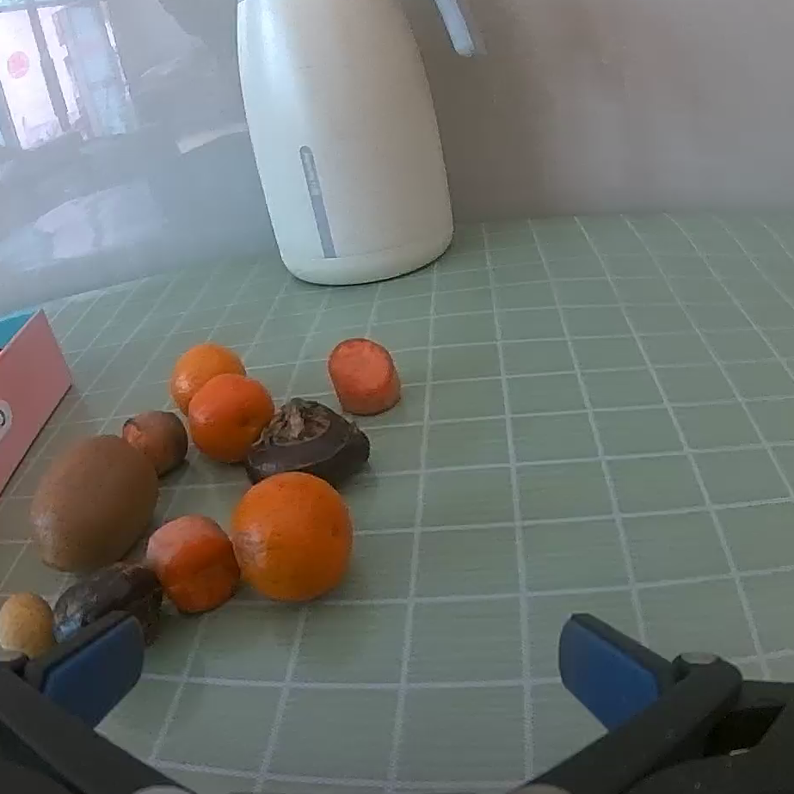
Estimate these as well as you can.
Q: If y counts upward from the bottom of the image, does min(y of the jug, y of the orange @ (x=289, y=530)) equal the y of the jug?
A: No.
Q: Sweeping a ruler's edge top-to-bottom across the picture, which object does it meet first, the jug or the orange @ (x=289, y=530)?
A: The jug.
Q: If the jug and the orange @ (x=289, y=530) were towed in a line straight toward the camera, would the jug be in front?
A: No.
